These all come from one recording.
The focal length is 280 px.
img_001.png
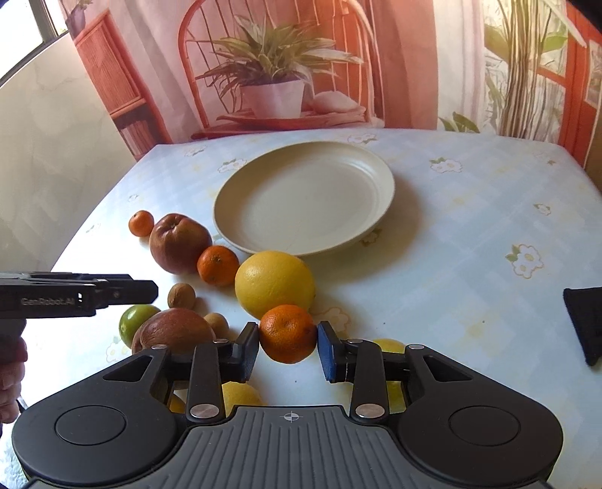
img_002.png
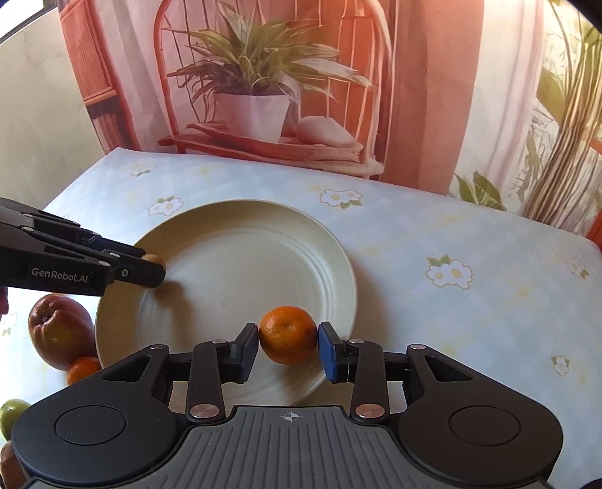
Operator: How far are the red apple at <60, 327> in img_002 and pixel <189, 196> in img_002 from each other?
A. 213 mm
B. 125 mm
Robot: A.
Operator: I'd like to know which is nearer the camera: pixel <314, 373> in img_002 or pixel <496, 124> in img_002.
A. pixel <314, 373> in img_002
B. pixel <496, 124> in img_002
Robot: A.
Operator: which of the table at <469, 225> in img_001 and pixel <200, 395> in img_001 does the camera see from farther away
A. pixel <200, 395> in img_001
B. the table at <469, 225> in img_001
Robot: B.
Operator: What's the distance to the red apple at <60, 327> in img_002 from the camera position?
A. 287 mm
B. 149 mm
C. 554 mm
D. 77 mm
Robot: B.
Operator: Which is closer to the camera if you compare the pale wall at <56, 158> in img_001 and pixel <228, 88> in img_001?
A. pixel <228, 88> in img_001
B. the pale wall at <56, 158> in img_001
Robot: A.
